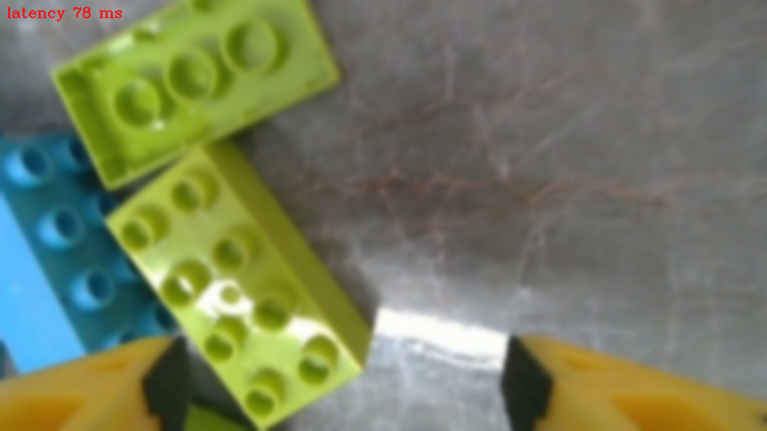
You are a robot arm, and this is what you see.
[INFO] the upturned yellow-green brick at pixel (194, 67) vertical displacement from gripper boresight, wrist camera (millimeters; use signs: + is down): -39
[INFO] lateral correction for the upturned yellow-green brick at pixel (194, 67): left
